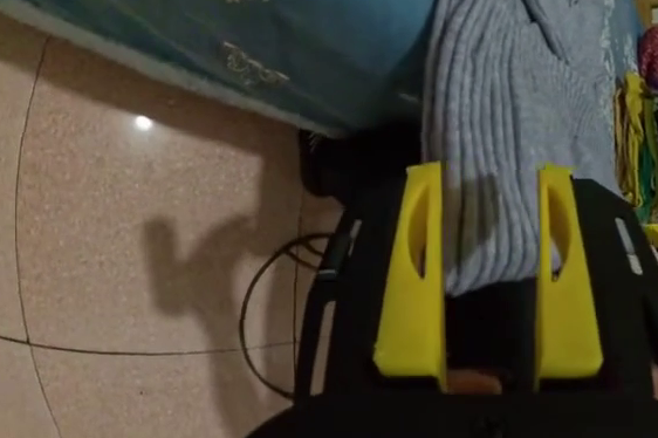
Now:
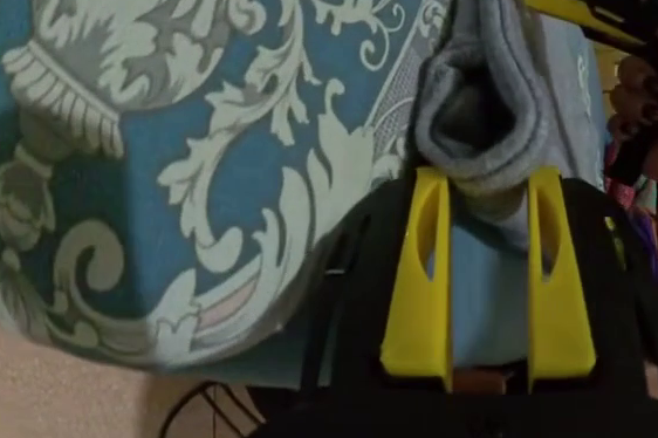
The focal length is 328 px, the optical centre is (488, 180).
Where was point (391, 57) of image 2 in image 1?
out of view
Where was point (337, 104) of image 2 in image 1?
out of view
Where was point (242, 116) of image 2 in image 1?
out of view
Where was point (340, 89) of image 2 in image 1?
out of view
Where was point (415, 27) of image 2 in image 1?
out of view
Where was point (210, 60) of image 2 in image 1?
out of view
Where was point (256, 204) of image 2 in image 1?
out of view
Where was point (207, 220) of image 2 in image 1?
out of view
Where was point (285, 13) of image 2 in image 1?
out of view
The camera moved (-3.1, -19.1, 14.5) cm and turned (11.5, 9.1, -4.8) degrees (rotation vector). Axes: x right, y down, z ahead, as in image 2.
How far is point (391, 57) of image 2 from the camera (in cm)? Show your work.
Match in image 1: out of view, so can't triangulate
Estimated depth ~ 18.7 cm
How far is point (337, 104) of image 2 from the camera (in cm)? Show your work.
Match in image 1: out of view, so can't triangulate
Estimated depth ~ 14.9 cm
